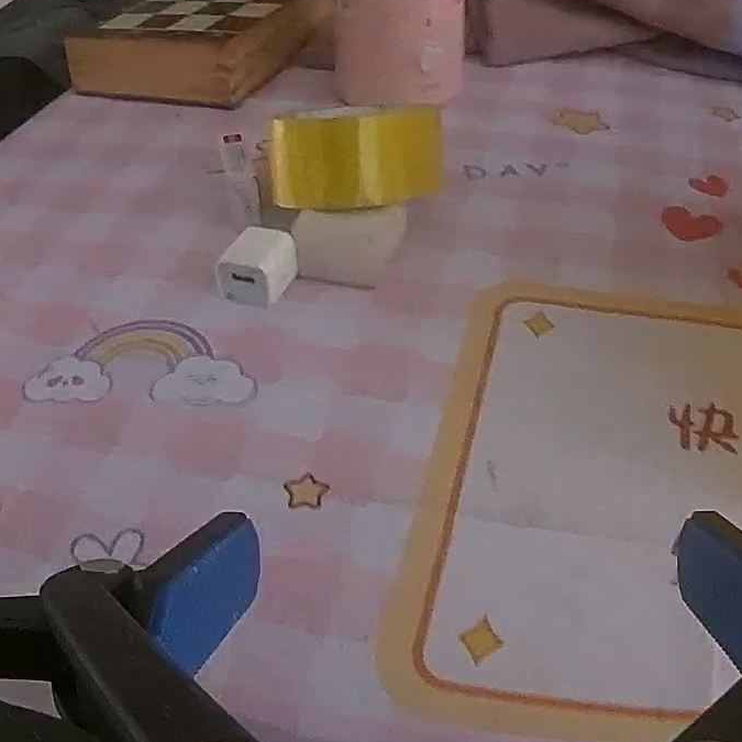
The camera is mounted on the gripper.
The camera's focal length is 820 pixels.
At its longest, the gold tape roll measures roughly 8.3 centimetres.
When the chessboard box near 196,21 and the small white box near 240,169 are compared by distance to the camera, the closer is the small white box.
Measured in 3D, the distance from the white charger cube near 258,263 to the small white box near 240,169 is 7.4 centimetres.
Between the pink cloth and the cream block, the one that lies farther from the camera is the pink cloth.
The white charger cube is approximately 3.7 centimetres in width.
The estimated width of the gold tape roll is 4.5 centimetres.
